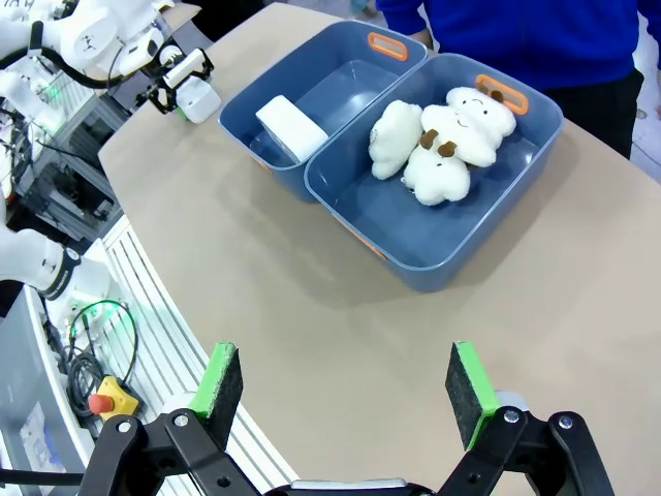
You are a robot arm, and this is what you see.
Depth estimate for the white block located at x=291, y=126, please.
Around 46.8 cm.

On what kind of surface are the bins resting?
The bins are resting on a plain beige tabletop.

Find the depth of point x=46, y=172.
Around 143.0 cm.

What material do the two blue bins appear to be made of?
Smooth, rigid plastic.

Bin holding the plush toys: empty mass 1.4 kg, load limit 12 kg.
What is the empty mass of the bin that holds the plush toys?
The empty mass of that bin is 1.4 kg.

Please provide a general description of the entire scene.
Two blue bins with orange handles stand side by side on a beige table, one holding a white block and the other holding white plush toys. A person in a blue top is positioned behind the table, and white robotic equipment and cables are visible at the left. The dark gripper fingers with green edges appear in the foreground.

